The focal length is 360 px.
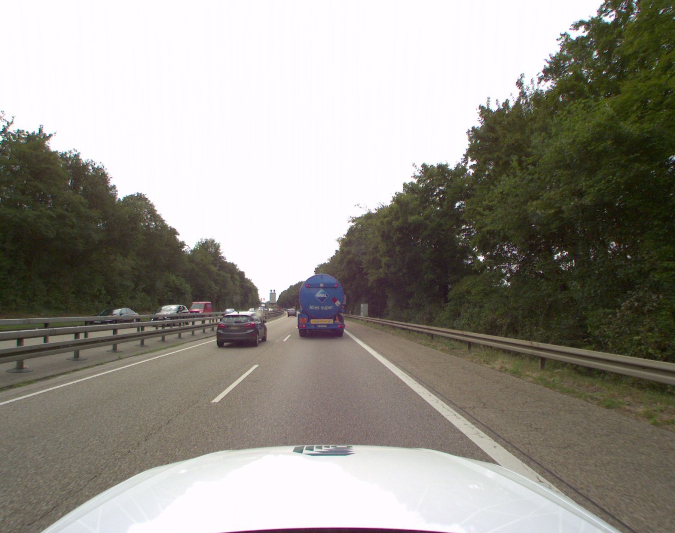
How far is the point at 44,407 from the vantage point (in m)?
5.30

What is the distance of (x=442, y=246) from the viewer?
25311mm

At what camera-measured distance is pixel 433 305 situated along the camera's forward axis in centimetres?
2551

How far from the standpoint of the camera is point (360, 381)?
24.5 feet

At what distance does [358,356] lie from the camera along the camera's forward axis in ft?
37.6

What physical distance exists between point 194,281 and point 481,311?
227ft

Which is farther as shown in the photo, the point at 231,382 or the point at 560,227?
the point at 560,227

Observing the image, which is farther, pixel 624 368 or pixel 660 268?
pixel 660 268

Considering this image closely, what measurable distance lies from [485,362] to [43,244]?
126 ft

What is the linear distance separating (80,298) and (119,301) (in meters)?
7.22

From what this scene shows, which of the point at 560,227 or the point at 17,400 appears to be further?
the point at 560,227

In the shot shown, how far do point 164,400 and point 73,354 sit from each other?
7.29 metres

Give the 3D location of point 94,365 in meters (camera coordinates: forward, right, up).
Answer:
(9.43, -6.72, -2.69)

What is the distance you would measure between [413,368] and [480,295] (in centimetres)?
1164

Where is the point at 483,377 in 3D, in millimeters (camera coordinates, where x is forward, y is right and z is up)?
(7792, 3126, -2391)

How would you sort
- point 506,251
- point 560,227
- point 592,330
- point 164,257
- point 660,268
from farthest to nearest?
1. point 164,257
2. point 506,251
3. point 560,227
4. point 592,330
5. point 660,268

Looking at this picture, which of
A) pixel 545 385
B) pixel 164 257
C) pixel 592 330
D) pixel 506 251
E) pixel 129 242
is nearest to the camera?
pixel 545 385

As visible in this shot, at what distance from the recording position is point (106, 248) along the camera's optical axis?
132 ft

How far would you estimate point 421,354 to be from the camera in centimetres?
1199

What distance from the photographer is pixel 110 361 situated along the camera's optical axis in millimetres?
10156

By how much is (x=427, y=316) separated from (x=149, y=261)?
43199 mm

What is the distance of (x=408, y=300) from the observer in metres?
33.1

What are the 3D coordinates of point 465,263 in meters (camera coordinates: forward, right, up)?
(28.26, 9.62, 0.11)
